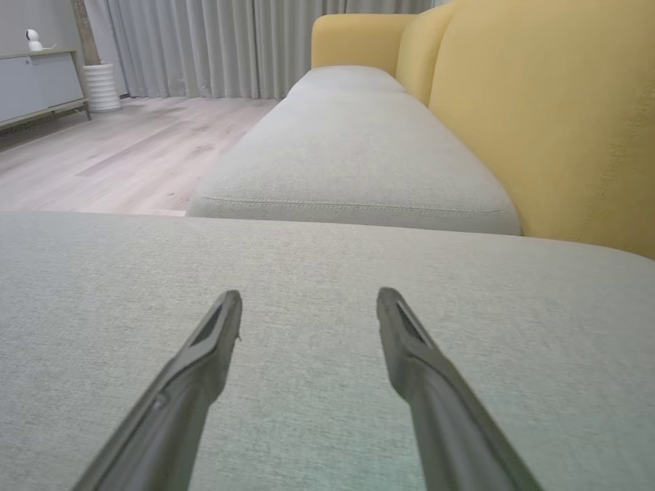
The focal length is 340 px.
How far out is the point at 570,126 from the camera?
1.618 ft

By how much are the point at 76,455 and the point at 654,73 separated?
60.8cm

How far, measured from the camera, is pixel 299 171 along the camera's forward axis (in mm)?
577

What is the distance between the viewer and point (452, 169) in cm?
61.1

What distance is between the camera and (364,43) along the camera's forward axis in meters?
2.444

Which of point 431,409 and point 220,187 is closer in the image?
point 431,409

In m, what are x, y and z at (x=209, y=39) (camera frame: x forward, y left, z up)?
(3.243, 1.125, 1.949)

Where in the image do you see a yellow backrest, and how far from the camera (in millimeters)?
(603, 122), 442 millimeters

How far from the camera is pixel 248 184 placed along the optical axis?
1.817ft

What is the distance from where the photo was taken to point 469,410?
0.066 meters

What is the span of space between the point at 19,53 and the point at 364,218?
2639 millimetres

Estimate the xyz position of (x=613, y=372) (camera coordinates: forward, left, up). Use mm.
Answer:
(211, -180, -80)

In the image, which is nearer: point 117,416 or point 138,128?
point 117,416

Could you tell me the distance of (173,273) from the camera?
10.65 inches

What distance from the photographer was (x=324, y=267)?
0.290 metres

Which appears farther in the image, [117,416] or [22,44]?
[22,44]

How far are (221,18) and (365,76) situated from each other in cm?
213.4

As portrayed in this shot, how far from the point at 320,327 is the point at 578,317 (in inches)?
7.69
